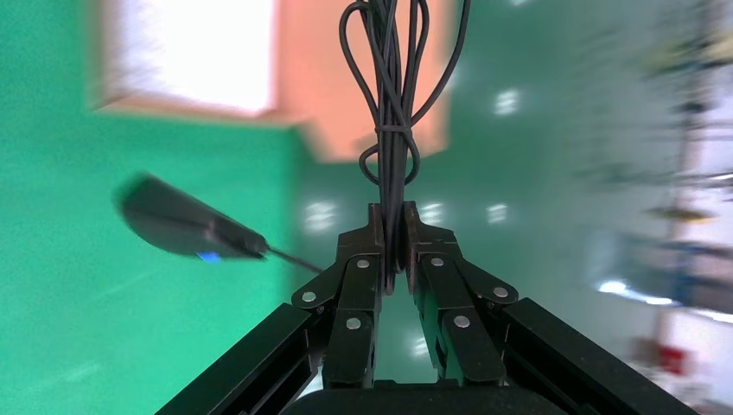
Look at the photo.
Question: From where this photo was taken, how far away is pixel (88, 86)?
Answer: 319 millimeters.

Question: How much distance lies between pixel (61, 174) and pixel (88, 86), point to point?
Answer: 77 millimeters.

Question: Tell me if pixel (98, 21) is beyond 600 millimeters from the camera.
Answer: No.

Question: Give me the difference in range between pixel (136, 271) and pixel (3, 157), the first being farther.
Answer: 72 millimeters.

